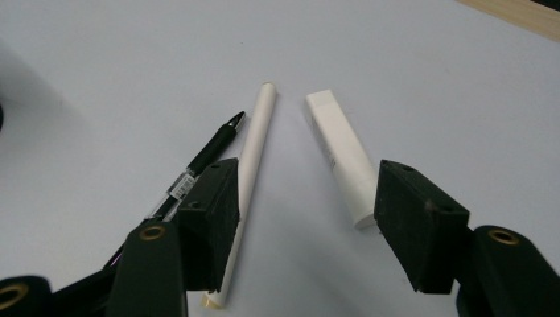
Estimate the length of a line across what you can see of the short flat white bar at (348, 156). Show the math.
Actual span ≈ 2.0 cm
Endpoints: (330, 164), (363, 150)
Apparent span = √((363 − 330)² + (164 − 150)²) = 36 px
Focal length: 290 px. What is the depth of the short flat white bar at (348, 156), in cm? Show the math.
Distance from the camera = focal length × actual span / apparent span = 290 × 2.0 / 36 = 16.1 cm
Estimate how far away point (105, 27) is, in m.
0.25
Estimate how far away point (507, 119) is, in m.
0.21
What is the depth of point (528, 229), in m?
0.17
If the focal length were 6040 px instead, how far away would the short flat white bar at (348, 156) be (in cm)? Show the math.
Distance from the camera = focal length × actual span / apparent span = 6040 × 2.0 / 36 = 335.6 cm
